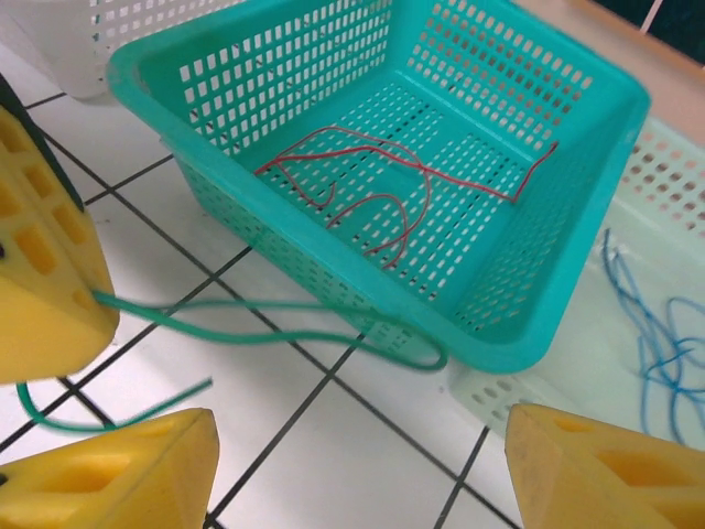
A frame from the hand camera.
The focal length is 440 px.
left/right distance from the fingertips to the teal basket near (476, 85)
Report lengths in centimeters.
Maybe 12.1 cm to the right.

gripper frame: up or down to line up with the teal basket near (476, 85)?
It's up in the gripper's frame.

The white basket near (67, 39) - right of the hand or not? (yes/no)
No.

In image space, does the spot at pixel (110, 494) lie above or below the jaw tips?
The spot at pixel (110, 494) appears below the jaw tips in the image.

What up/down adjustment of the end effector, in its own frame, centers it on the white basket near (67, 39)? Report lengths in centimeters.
Shift 8.1 cm up.

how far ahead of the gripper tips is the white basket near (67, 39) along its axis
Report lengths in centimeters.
Approx. 23.9 cm.

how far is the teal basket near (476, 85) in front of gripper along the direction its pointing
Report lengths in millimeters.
404 mm from the fingertips.

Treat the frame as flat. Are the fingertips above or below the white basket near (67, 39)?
In the frame, the fingertips are below the white basket near (67, 39).

